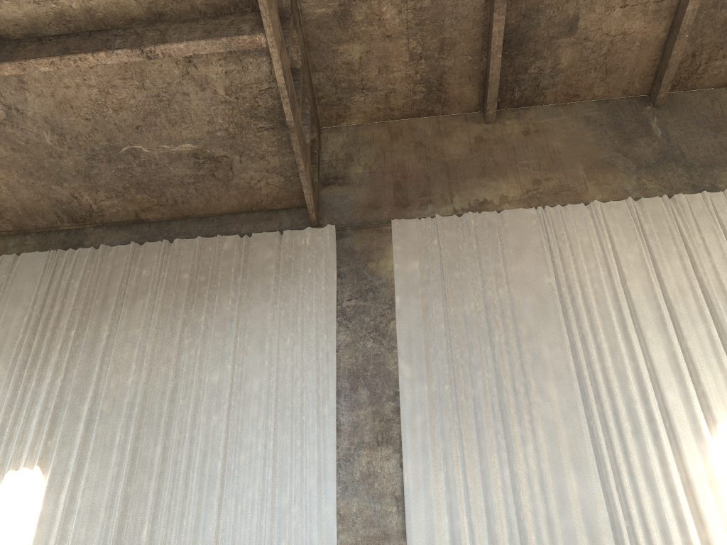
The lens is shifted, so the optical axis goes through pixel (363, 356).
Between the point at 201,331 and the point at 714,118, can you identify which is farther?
the point at 714,118

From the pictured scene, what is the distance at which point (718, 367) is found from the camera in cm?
875

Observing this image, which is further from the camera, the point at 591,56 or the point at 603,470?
the point at 591,56

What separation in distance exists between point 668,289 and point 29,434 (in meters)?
9.85

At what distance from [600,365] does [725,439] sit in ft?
5.98

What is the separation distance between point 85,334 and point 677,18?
11330 mm

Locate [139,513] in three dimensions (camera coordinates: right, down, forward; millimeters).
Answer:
(-3032, 2120, 8444)

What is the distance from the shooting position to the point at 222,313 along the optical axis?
33.2ft

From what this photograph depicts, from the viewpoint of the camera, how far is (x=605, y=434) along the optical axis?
331 inches

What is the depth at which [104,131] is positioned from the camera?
32.7 ft

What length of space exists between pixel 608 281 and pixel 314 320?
4632mm

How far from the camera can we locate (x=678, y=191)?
10.8 meters

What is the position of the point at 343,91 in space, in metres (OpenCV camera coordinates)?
(-0.37, -5.08, 11.92)

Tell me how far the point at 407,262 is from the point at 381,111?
387 cm

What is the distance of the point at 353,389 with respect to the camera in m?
9.32

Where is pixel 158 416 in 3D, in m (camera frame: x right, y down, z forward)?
(-3.03, 0.89, 9.23)

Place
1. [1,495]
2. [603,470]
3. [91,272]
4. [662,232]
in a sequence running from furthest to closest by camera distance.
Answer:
1. [91,272]
2. [662,232]
3. [1,495]
4. [603,470]

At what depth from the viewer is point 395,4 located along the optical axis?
10561mm

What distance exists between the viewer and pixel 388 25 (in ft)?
35.6

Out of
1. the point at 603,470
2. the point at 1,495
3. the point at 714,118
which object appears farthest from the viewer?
the point at 714,118

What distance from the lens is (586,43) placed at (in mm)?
11231

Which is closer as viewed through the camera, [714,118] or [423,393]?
[423,393]

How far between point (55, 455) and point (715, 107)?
1297 centimetres
